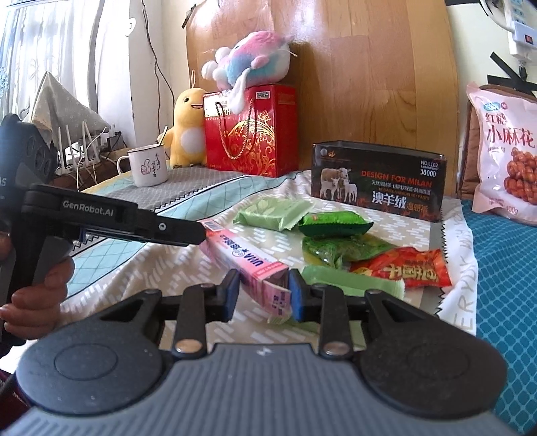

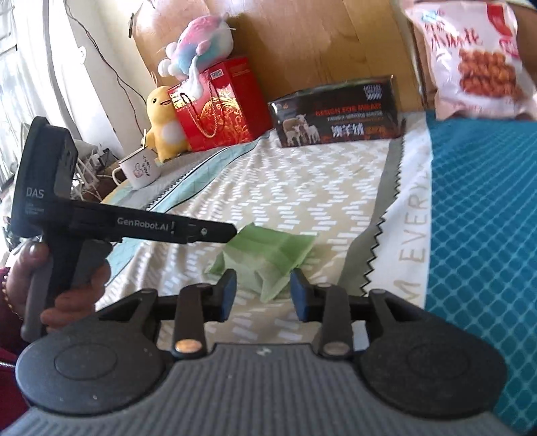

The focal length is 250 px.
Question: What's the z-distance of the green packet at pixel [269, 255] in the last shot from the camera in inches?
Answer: Approximately 7 in.

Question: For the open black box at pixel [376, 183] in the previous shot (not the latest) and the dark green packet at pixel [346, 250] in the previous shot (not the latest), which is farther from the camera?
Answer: Farther: the open black box

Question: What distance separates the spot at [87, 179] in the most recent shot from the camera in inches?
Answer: The depth is 31 in.

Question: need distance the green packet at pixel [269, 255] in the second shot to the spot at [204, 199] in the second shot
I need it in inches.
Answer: Around 8 in.

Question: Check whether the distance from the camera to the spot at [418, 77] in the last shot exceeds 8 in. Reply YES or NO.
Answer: YES

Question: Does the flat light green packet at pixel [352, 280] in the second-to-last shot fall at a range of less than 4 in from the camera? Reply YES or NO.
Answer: NO

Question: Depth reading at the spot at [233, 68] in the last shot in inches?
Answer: 19 in from the camera.

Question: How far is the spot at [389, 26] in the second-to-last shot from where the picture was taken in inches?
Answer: It's roughly 13 in from the lens.

